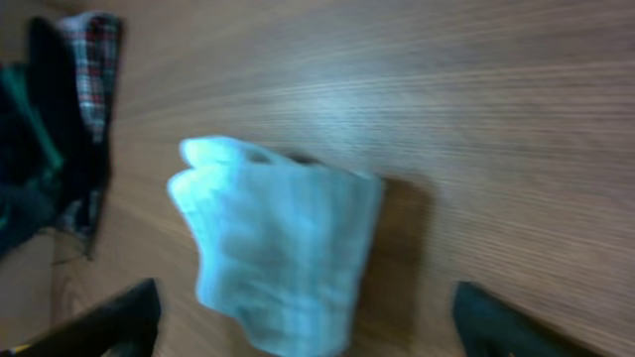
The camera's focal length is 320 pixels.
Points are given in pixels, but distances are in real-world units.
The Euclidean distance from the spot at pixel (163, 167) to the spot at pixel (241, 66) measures 169 millimeters.
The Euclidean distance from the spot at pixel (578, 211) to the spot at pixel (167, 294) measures 370 millimeters.
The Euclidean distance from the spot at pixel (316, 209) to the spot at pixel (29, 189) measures 518 millimeters.
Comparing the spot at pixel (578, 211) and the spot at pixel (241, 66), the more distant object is the spot at pixel (241, 66).
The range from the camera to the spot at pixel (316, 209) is 152 millimeters.
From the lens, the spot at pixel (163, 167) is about 371 millimeters away.
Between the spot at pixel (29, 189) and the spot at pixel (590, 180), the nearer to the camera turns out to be the spot at pixel (590, 180).
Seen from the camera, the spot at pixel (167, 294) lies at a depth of 354 millimeters.
